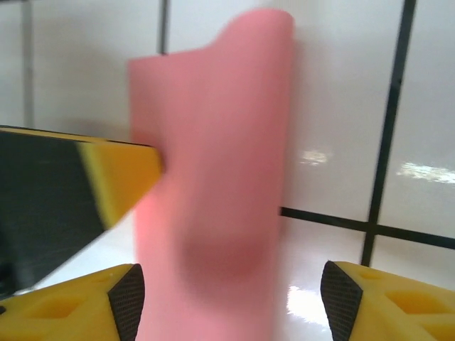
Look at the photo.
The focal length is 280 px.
Would the hand remain short of the pink sheet at pixel (210, 104) following a 40 millimetres forward move along its axis? Answer: Yes.
The pink sheet at pixel (210, 104) sideways from the fingers: how far? Answer: Around 9 millimetres to the left.
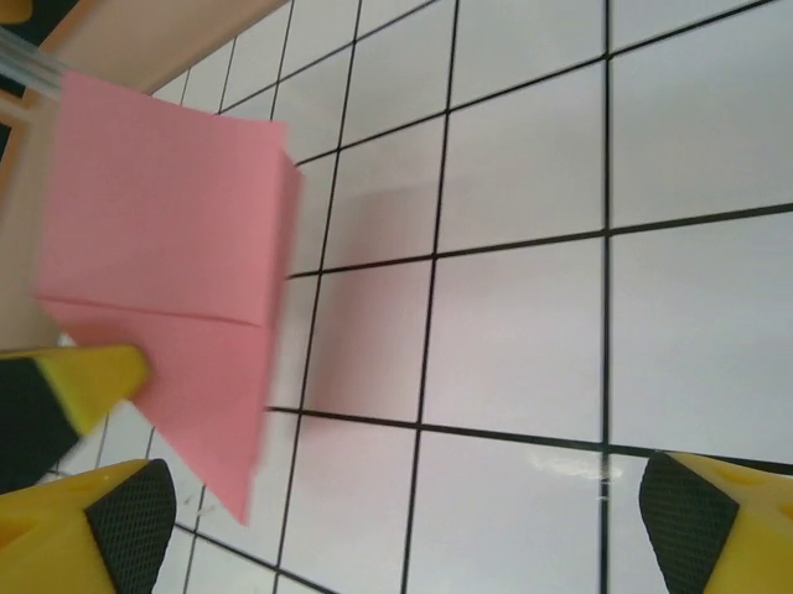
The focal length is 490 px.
Would the hand remain short of the pink paper at pixel (169, 213) following a 70 millimetres forward move along its axis? Answer: Yes.
The pink paper at pixel (169, 213) sideways from the fingers: how far? Answer: Around 103 millimetres to the left.
